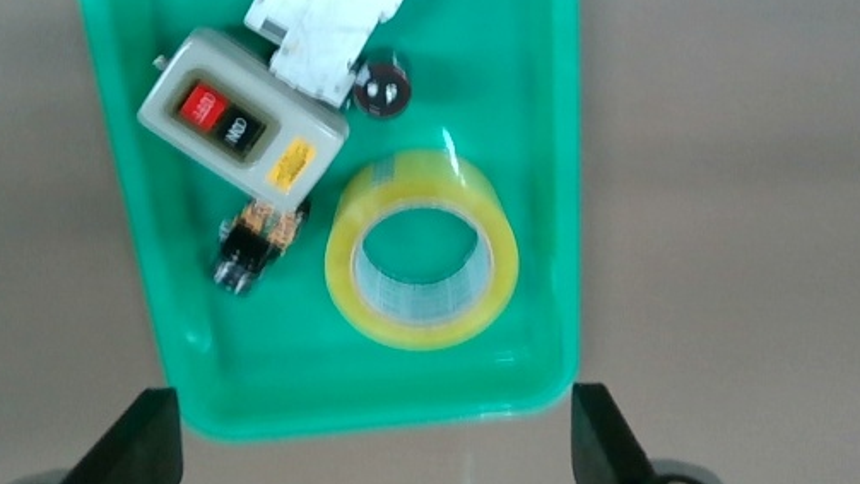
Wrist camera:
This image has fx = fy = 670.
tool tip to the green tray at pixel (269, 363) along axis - 0.28m
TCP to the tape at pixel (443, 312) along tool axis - 0.23m
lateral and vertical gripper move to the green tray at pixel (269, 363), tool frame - left 0.09m, down 0.11m
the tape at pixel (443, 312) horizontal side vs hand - right
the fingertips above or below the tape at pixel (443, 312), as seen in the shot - below
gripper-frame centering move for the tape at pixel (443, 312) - right 0.02m, down 0.06m
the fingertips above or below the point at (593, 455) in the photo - above
